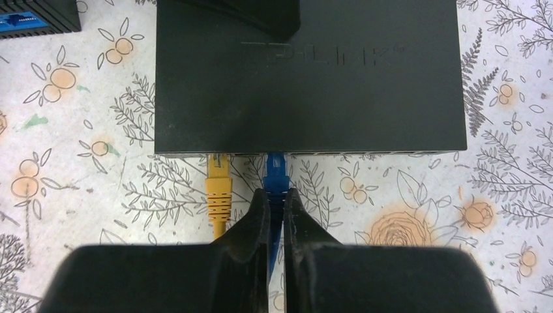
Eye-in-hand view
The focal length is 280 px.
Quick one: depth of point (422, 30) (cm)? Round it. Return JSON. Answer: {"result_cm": 15}
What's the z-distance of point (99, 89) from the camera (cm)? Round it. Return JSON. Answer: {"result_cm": 15}
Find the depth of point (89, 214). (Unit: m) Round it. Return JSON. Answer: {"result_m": 0.15}
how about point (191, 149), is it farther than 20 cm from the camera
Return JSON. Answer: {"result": false}
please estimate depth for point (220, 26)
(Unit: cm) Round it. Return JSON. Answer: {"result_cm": 14}
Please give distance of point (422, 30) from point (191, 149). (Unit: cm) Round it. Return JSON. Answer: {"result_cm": 14}
